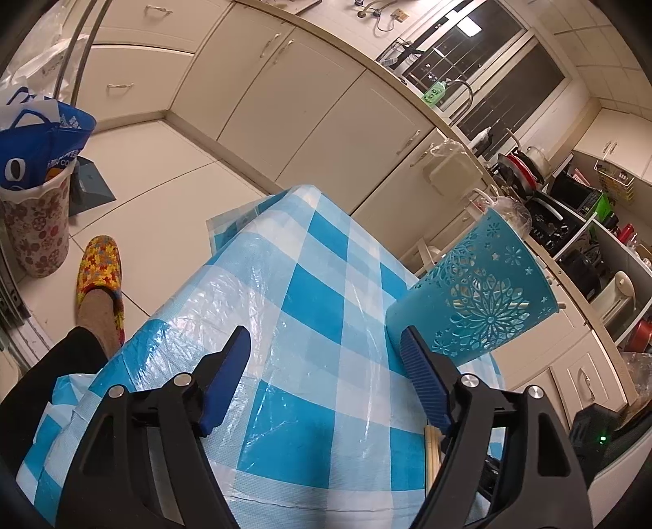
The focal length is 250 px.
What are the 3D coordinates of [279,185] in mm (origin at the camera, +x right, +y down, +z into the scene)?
(-209, -370, 1123)

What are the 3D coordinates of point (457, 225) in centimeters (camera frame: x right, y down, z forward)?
(62.1, -18.3, 104.8)

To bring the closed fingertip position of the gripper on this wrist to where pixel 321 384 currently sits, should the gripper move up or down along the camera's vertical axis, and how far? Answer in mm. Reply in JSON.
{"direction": "down", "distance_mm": 44}

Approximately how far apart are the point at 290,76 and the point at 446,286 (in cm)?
105.3

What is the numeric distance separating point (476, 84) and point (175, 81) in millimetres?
1812

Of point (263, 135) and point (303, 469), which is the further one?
point (263, 135)

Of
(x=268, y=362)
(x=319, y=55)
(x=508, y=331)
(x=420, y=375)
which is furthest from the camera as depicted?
(x=319, y=55)

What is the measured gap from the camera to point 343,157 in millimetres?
1002

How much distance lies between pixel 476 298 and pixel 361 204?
3.190 feet

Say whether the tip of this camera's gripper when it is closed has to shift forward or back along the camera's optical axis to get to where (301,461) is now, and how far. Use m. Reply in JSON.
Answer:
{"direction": "back", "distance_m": 0.025}

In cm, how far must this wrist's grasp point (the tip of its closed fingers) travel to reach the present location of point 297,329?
4.6

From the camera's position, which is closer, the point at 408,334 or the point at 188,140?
the point at 408,334

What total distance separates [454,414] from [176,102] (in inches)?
57.74

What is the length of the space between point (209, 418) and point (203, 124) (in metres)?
1.305

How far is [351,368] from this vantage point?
0.590 feet

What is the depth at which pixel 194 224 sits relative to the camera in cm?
75.3

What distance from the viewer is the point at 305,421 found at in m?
0.126

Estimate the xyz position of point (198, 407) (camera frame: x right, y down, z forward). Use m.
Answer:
(-0.040, 0.045, 0.062)

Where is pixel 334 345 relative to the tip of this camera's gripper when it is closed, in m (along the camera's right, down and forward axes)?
(0.008, 0.027, 0.054)

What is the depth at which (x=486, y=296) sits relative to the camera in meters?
0.173

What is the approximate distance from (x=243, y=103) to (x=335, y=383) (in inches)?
45.92

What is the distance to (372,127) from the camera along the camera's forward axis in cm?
91.1

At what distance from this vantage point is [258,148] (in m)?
1.033

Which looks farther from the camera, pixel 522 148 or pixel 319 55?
pixel 522 148

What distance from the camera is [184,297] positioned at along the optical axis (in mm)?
127

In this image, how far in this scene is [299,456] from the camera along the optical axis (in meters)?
0.107

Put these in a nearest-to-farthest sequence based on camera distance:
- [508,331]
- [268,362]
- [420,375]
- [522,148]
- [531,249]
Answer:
[420,375]
[268,362]
[508,331]
[531,249]
[522,148]
